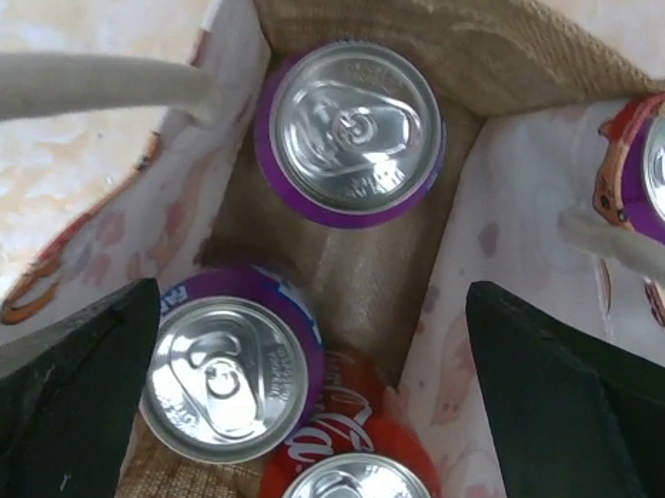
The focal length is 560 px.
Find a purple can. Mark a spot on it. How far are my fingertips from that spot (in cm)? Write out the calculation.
Where the fingertips would meet: pixel (313, 291), depth ~ 14.9 cm
Purple can: pixel (348, 119), depth ~ 17.7 cm
Ahead = object depth - fingertip depth = 17.7 - 14.9 = 2.8 cm
Right of the fingertips ~ 1.0 cm
Down from the fingertips ~ -5.1 cm
Straight-line distance = sqrt(ahead**2 + right**2 + down**2) = sqrt(2.8**2 + 1.0**2 + (-5.1)**2) = 5.9 cm
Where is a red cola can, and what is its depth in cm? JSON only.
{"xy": [314, 481], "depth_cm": 17.8}
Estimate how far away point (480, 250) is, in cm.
24.2
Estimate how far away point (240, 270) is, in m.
0.196
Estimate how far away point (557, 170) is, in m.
0.188
